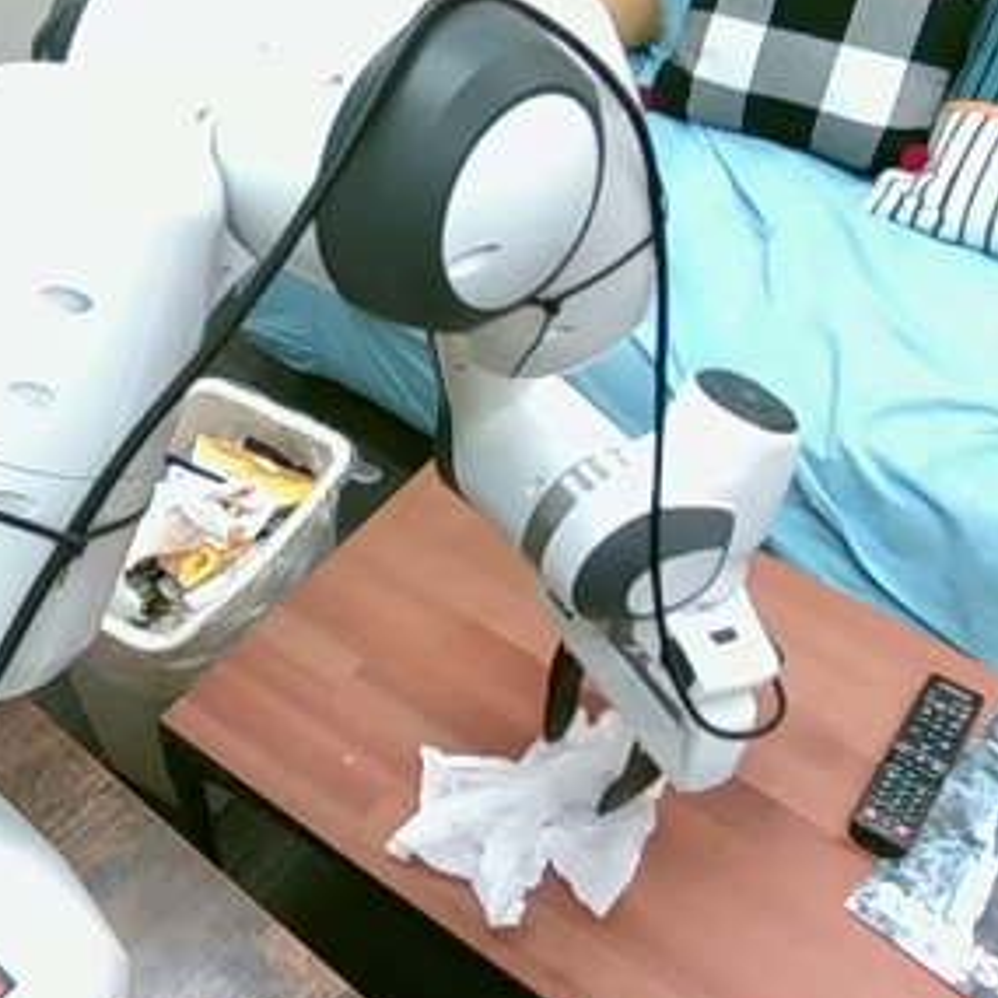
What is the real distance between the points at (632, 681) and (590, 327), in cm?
40.3
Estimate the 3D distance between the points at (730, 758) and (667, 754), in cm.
4.1
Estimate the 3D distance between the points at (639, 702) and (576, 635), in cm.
7.6
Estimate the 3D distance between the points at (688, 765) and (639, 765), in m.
0.068
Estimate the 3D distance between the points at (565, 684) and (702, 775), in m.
0.153
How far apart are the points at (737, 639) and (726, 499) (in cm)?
11.6
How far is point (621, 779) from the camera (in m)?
0.957
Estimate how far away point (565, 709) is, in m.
1.019
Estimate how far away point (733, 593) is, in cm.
86.5
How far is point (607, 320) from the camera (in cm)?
57.8
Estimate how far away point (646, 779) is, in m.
0.947
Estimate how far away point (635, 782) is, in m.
0.944
